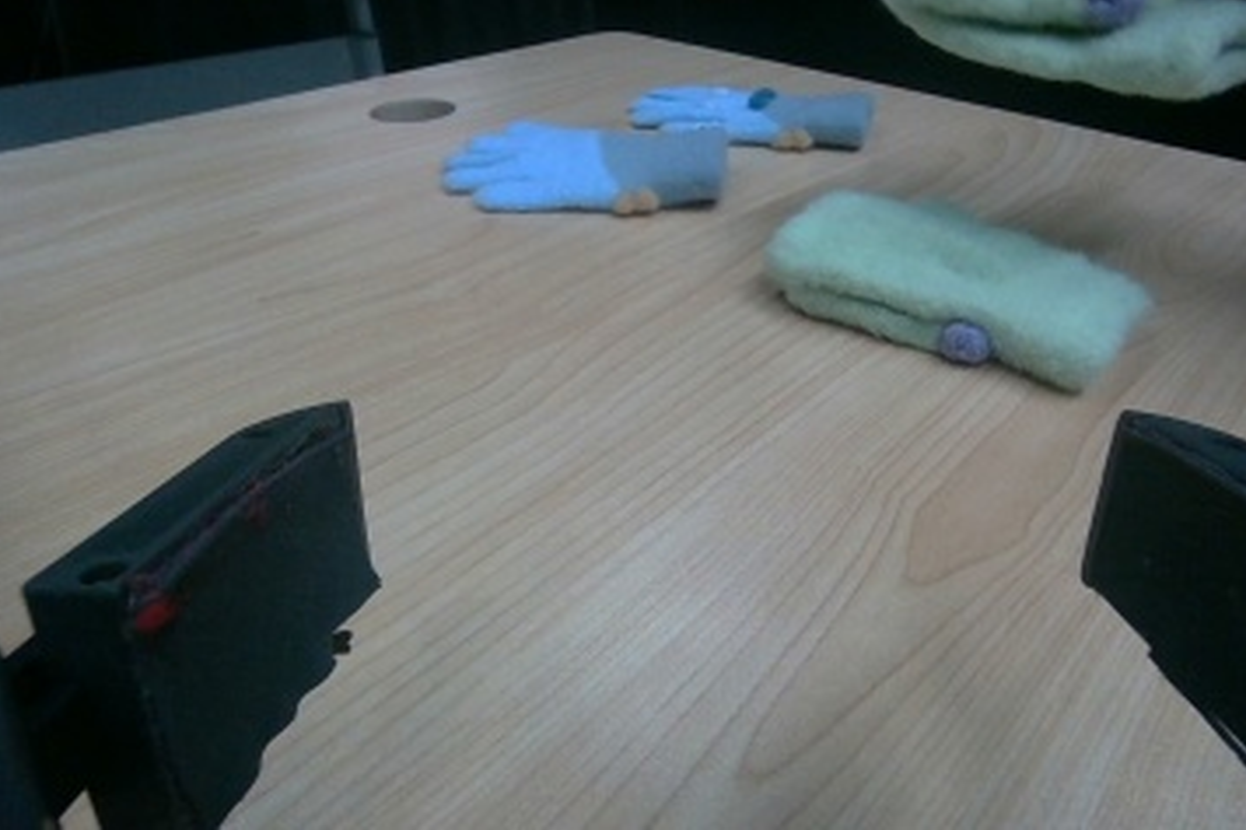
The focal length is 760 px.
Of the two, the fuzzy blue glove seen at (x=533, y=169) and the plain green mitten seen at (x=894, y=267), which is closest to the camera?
plain green mitten
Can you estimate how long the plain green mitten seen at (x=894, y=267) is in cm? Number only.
10.9
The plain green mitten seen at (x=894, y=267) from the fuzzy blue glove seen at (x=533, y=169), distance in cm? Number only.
17.8
